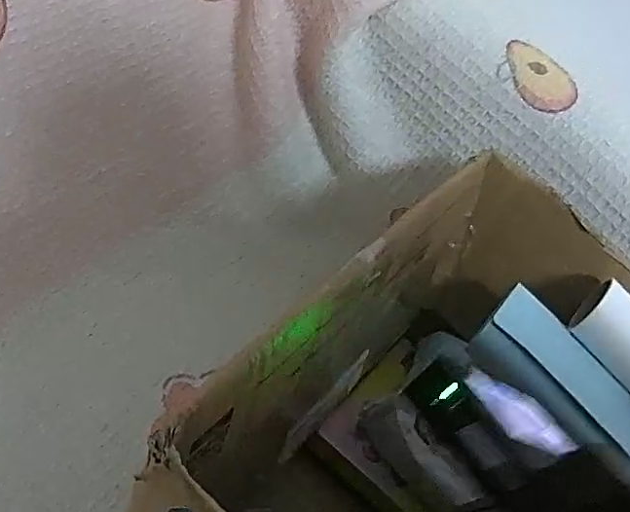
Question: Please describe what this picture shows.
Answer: The picture shows a worn, open brown box holding assorted items, including a pale blue boxy object, a white cylindrical object and a dark object with a glowing green light, beside a pale, textured fabric with printed fruit-like motifs.

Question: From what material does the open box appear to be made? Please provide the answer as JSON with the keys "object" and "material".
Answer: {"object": "open box", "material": "cardboard"}

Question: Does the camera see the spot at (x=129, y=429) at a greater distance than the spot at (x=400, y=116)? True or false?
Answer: false

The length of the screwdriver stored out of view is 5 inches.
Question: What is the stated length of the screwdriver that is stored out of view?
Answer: 5 inches

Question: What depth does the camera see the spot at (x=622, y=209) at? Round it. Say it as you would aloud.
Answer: thirty-eight centimetres

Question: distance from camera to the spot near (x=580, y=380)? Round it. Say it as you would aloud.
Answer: thirty-three centimetres

